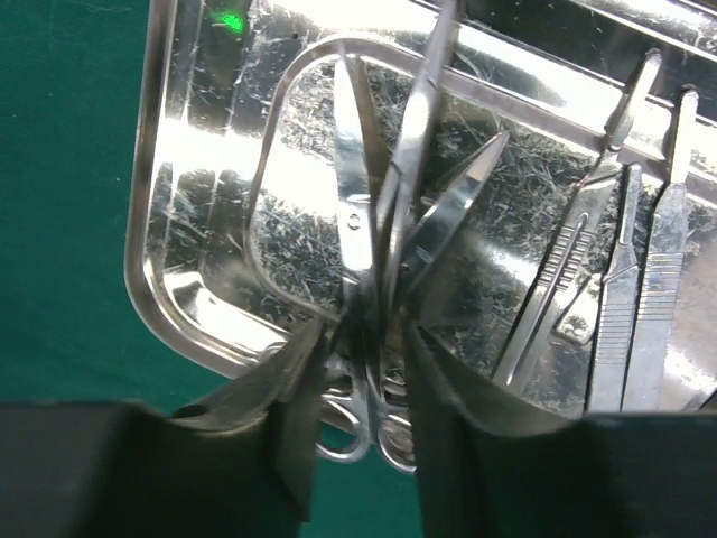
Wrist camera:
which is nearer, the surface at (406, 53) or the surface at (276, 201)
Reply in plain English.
For the surface at (406, 53) versus the surface at (276, 201), closer to the camera is the surface at (406, 53).
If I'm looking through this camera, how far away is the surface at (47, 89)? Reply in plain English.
The surface at (47, 89) has a depth from the camera of 15 centimetres.
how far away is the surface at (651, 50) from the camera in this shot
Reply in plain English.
The camera is separated from the surface at (651, 50) by 11 centimetres.
